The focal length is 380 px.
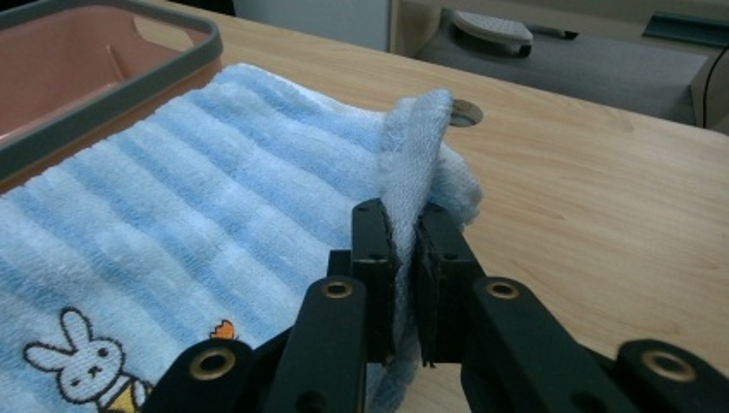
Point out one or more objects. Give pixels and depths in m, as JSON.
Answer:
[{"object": "towel", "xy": [196, 191], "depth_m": 0.137}, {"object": "rabbit", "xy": [88, 357], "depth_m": 0.097}, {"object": "basin", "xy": [105, 59], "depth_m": 0.382}]

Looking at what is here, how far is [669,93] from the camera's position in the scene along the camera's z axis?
4.808 feet

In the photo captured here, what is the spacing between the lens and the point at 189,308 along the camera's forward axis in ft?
0.346

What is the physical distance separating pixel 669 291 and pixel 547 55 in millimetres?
1742

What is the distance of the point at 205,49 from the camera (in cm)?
27.5

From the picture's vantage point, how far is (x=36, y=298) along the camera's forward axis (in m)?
0.097

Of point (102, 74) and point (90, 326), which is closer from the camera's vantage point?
point (90, 326)

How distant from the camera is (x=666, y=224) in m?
0.271

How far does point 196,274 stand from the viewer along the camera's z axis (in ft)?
0.371

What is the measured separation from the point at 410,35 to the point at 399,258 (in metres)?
1.634

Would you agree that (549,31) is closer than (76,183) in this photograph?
No

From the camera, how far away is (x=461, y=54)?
1.693 meters

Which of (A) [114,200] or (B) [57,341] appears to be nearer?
(B) [57,341]

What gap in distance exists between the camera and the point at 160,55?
0.357m

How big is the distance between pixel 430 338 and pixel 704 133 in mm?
416

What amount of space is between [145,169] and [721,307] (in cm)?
32.1

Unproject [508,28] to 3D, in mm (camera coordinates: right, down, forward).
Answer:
(639, -787, 1647)

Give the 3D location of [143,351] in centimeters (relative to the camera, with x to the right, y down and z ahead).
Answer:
(-5.8, 3.8, 9.8)
